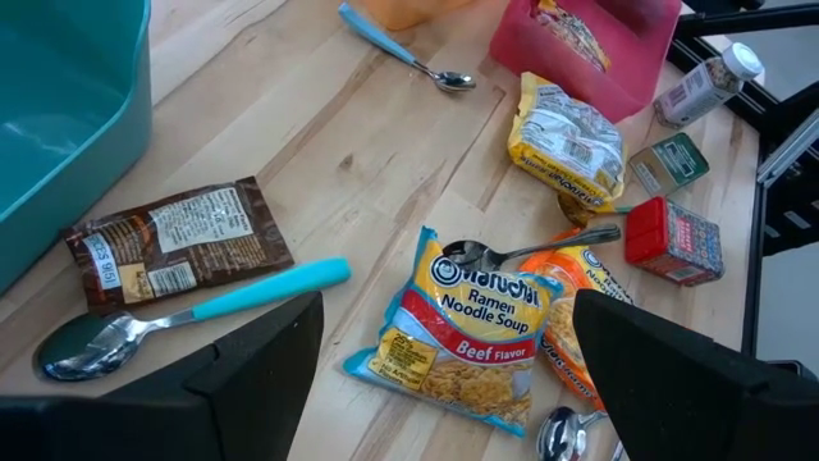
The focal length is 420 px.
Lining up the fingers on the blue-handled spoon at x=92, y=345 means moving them 19.7 cm left and 8.6 cm down.
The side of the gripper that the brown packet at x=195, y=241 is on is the left.
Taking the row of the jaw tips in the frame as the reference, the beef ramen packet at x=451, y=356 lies below it.
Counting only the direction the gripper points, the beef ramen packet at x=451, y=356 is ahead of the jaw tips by 13.8 cm.
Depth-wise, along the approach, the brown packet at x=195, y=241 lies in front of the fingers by 16.3 cm.
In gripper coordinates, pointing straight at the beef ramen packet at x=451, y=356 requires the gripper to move down.
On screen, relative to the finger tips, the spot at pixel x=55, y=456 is lower.
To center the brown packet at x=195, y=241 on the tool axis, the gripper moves 15.8 cm left and 4.4 cm down.
